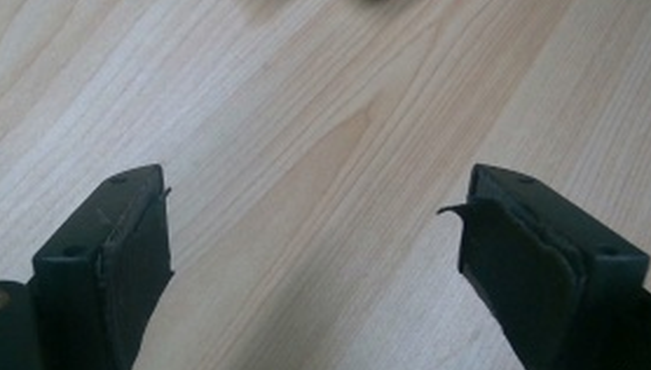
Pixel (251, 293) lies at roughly 15.0 centimetres from the camera.
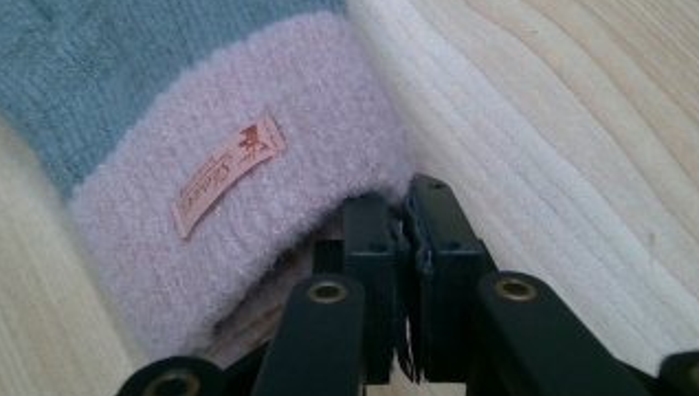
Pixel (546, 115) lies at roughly 15.3 centimetres from the camera.
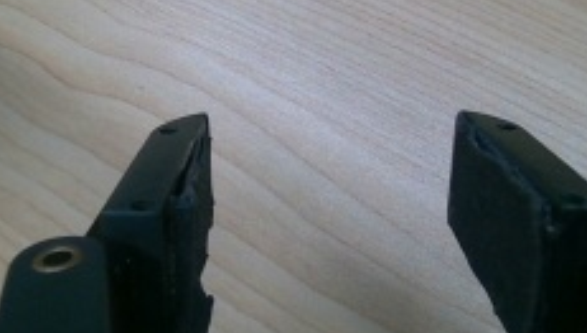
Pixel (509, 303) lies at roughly 8.1 centimetres from the camera.
